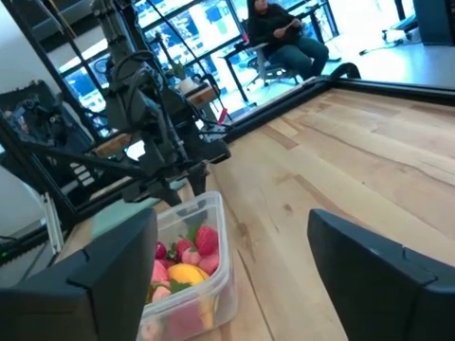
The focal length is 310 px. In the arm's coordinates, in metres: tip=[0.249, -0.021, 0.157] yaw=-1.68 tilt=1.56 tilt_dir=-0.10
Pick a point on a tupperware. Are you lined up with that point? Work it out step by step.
Tupperware: pixel (195, 270)
Spot straight below the gripper: below the image
Offset right in the image ≈ -0.095 m
Offset up in the image ≈ 0.164 m
Image right, in the arm's axes = (cos(yaw), sin(yaw)) = (cos(-1.68), sin(-1.68)) = (-0.109, -0.994)
Image up, in the arm's axes = (-sin(yaw), cos(yaw)) = (0.994, -0.109)
Move = offset right × image right + offset up × image up = -0.095 × (-0.109, -0.994) + 0.164 × (0.994, -0.109) = (0.173, 0.077) m
Target = tip + move = (0.249, -0.021) + (0.173, 0.077) = (0.422, 0.056) m
Distance to move = √(0.173² + 0.077²) = 0.189 m
Lined up (within 0.02 m)? 0.189 ≥ 0.02, so no
